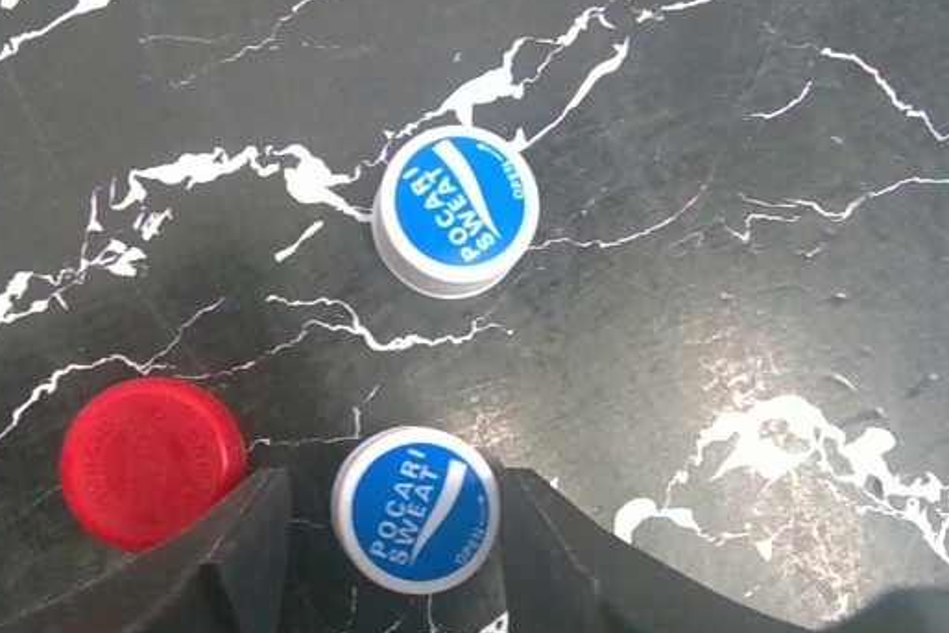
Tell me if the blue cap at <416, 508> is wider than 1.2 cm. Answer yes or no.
yes

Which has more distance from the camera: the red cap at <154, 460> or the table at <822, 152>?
the table

